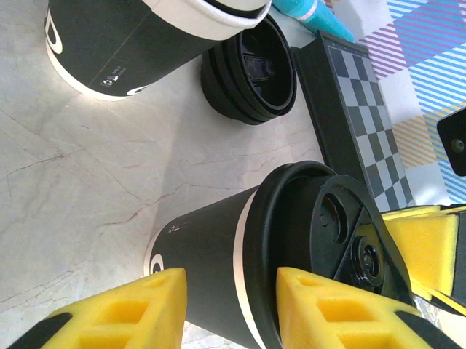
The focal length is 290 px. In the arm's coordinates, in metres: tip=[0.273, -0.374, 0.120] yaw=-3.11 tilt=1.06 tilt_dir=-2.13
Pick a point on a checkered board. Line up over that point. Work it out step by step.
Checkered board: at (360, 91)
Spot straight below the gripper: (231, 283)
Offset right in the image ≈ 0.296 m
Offset up in the image ≈ 0.249 m
Image right, in the arm's axes = (cos(yaw), sin(yaw)) = (cos(-3.11), sin(-3.11)) = (-1.000, -0.032)
Image up, in the arm's axes = (-sin(yaw), cos(yaw)) = (0.032, -1.000)
Move = offset right × image right + offset up × image up = 0.296 × (-1.000, -0.032) + 0.249 × (0.032, -1.000) = (-0.288, -0.258) m
New position = tip + move = (0.273, -0.374) + (-0.288, -0.258) = (-0.015, -0.632) m
Length of the move = √((-0.288)² + (-0.258)²) = 0.387 m
Lined up to begin with (within 0.02 m)? 0.387 ≥ 0.02, so no
